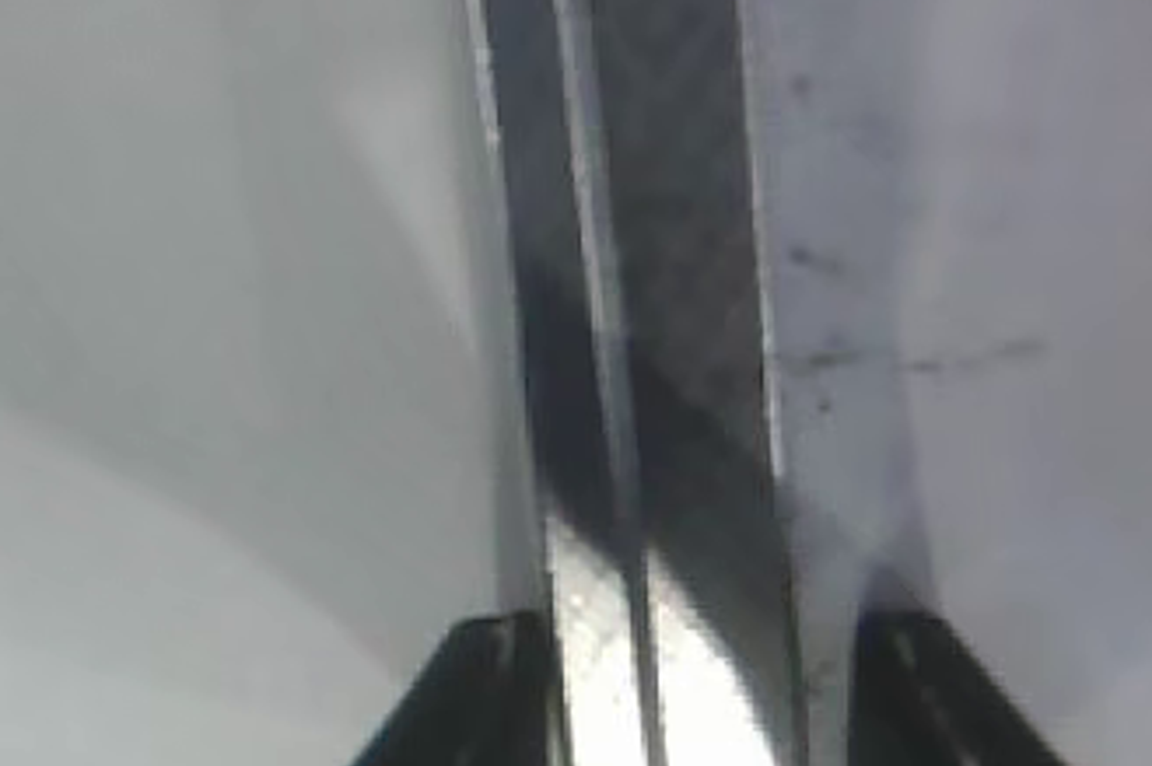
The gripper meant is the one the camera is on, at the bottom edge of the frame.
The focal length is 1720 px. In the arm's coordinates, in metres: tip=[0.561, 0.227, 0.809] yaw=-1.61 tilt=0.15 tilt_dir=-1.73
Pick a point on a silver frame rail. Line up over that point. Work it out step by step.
Silver frame rail: at (653, 564)
Spot straight below the gripper: (688, 695)
Offset right in the picture: about -0.002 m
Offset up in the picture: about 0.011 m
Picture right, in the arm's axes = (cos(yaw), sin(yaw)) = (cos(-1.61), sin(-1.61)) = (-0.039, -0.999)
Picture up, in the arm's axes = (-sin(yaw), cos(yaw)) = (0.999, -0.039)
Move = offset right * picture right + offset up * picture up = -0.002 * (-0.039, -0.999) + 0.011 * (0.999, -0.039) = (0.011, 0.002) m
Goal = tip + move = (0.561, 0.227) + (0.011, 0.002) = (0.572, 0.229) m
Distance to move = sqrt(0.011^2 + 0.002^2) = 0.011 m
Already lined up (within 0.02 m)? 0.011 < 0.02, so yes
